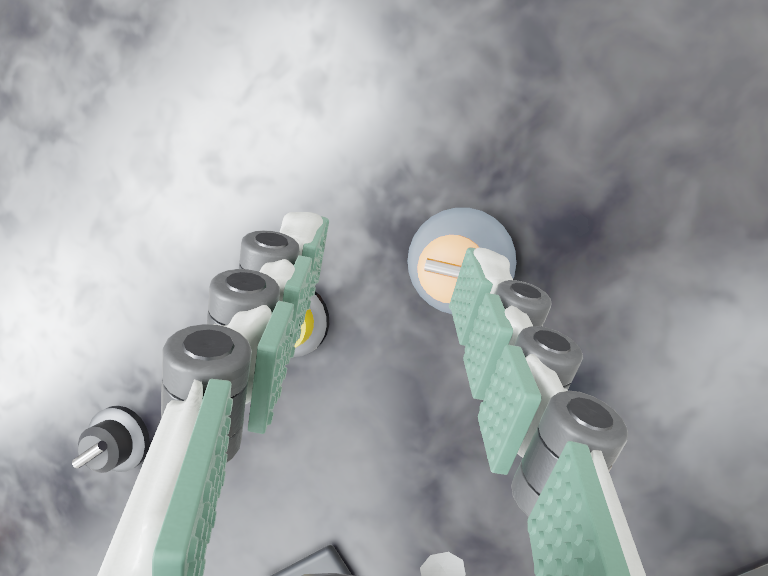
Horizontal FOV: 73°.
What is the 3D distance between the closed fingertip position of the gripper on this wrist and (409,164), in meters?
0.203

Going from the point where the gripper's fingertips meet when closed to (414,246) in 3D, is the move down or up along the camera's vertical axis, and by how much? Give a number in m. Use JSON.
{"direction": "up", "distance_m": 0.027}

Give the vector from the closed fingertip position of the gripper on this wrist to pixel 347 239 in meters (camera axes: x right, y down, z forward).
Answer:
(-0.027, -0.034, 0.201)

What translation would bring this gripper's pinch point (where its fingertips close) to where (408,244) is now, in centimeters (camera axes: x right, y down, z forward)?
(1.4, -3.0, 19.2)

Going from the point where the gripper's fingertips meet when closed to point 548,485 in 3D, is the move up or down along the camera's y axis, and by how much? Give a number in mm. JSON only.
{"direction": "down", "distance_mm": 35}

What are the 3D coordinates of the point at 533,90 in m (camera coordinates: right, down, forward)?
(0.090, -0.119, 0.313)

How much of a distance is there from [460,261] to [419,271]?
23mm

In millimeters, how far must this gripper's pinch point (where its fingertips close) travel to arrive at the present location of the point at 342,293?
208

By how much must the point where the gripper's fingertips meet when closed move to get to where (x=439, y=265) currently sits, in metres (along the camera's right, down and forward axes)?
(0.026, -0.012, 0.115)

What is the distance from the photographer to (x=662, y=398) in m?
0.317

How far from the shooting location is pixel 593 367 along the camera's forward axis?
324 millimetres

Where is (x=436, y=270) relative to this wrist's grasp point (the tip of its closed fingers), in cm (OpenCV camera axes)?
(2.5, -1.0, 11.6)

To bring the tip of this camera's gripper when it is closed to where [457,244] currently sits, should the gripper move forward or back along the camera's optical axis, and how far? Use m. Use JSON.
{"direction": "forward", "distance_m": 0.116}

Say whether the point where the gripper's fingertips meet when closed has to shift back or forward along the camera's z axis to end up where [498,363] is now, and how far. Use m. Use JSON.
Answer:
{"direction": "back", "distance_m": 0.034}

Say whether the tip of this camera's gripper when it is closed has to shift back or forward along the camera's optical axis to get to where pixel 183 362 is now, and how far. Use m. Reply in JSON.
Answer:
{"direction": "back", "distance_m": 0.064}

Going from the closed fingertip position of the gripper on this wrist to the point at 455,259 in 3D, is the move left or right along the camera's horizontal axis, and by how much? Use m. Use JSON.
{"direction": "right", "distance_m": 0.034}

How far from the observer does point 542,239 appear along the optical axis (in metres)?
0.322

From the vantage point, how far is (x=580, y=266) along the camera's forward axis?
0.319 meters

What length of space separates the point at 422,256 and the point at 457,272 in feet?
0.071

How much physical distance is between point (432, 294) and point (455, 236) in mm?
33
